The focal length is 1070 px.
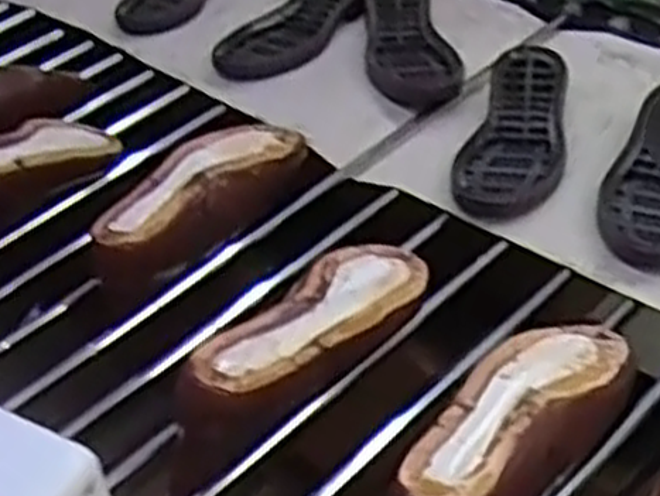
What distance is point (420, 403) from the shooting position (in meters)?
0.770

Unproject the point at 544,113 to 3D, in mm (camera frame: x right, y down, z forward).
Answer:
(200, -125, 1030)

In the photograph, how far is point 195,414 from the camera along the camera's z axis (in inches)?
28.07

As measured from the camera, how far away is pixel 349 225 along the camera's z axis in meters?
0.940

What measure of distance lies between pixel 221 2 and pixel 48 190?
18.67 inches

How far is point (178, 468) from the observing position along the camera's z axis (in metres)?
0.727

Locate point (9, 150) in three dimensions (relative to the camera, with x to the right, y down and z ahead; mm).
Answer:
(-292, -89, 964)

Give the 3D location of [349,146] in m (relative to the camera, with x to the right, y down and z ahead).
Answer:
(0.018, -0.099, 1.057)

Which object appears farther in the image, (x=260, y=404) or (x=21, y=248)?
(x=21, y=248)

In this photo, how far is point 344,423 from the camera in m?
0.757

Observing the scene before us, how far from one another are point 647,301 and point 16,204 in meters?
0.551

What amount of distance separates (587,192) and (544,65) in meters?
0.179

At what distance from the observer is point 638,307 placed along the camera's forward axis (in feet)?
2.737

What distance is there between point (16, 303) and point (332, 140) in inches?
13.88

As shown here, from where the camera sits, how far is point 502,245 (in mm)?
906

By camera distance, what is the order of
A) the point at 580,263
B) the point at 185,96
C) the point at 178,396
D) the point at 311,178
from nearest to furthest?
the point at 178,396 → the point at 580,263 → the point at 311,178 → the point at 185,96

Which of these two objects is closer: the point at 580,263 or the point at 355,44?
the point at 580,263

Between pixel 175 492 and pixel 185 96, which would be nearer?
pixel 175 492

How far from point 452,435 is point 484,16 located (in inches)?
28.20

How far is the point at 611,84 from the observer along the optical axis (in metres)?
1.072

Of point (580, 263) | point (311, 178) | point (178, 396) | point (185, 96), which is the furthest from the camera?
point (185, 96)

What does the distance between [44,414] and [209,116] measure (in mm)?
421

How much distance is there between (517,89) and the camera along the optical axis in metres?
1.058
